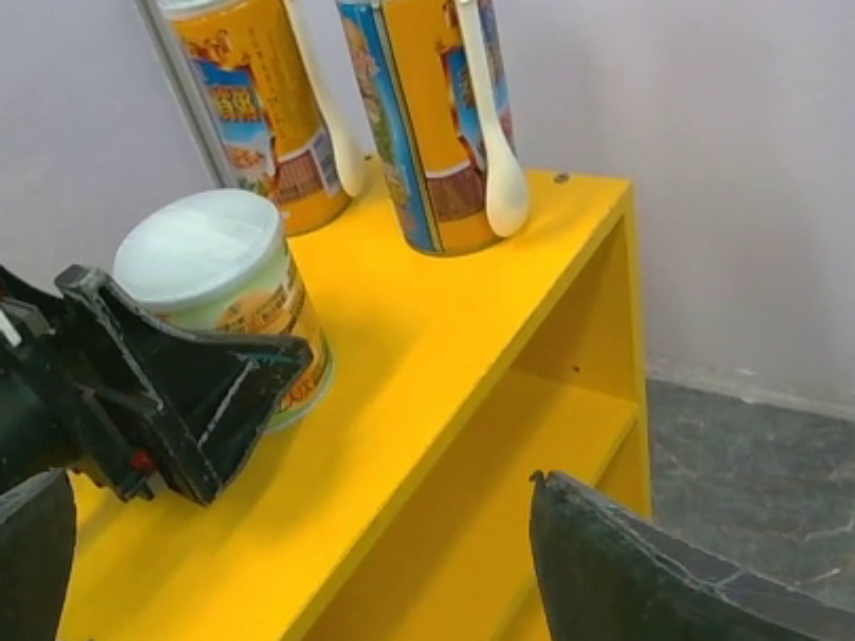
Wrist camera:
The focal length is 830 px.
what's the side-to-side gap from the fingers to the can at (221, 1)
Best guess: 3.9cm left.

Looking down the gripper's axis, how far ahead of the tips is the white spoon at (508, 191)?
24.1cm more.

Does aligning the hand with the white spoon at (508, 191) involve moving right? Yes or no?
Yes

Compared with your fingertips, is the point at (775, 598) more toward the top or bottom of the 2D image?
The point at (775, 598) is nearer the bottom of the 2D image than the fingertips.

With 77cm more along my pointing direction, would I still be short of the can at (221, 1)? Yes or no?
No

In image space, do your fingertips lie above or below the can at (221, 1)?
The fingertips appear below the can at (221, 1) in the photo.

